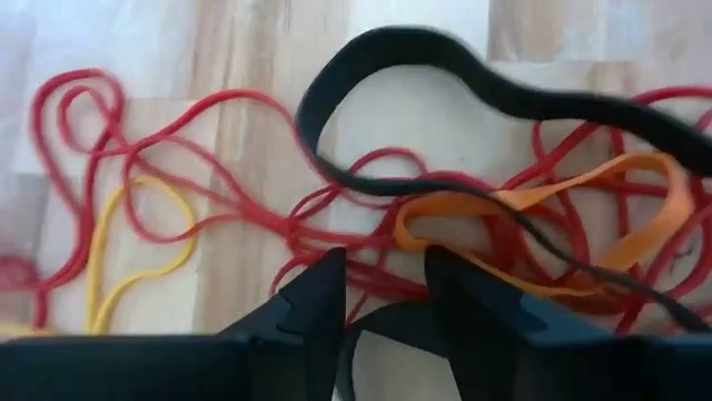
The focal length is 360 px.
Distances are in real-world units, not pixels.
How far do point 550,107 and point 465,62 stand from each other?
26 millimetres

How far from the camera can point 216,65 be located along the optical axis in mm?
124

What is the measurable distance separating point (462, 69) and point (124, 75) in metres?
0.119

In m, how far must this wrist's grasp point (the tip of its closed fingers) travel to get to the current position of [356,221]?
0.017

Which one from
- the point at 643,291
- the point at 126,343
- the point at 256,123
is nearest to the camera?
the point at 126,343

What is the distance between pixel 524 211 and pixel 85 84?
6.26 inches

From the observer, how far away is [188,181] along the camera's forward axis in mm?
122

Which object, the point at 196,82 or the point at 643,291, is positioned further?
the point at 196,82

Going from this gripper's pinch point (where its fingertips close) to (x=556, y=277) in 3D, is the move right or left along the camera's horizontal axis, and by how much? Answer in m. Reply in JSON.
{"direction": "right", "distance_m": 0.044}

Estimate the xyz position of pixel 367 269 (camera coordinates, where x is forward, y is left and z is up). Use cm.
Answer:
(10.7, -0.3, -1.9)

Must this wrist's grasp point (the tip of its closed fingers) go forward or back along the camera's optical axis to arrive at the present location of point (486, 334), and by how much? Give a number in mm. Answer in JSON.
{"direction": "back", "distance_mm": 40}

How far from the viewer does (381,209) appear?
0.108 metres

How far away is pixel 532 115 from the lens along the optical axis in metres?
0.101

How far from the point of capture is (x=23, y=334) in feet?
0.429

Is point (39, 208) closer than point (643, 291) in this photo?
No

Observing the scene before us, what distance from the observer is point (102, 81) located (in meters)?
0.132

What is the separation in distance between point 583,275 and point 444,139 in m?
0.053

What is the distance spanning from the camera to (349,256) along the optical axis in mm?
109

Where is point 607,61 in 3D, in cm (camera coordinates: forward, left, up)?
(10.1, -7.1, 4.0)

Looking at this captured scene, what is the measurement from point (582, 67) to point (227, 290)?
0.414ft

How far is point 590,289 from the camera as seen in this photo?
3.72 inches

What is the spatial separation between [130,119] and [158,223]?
1.56 inches

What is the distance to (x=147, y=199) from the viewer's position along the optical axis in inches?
4.90

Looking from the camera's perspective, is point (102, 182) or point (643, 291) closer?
point (643, 291)

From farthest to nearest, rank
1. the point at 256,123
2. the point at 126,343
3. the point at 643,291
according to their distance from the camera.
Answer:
1. the point at 256,123
2. the point at 643,291
3. the point at 126,343

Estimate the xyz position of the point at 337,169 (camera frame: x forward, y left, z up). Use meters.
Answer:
(0.105, 0.006, 0.010)

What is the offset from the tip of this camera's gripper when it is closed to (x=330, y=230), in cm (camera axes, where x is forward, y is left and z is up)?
(0.1, 1.9, 1.1)
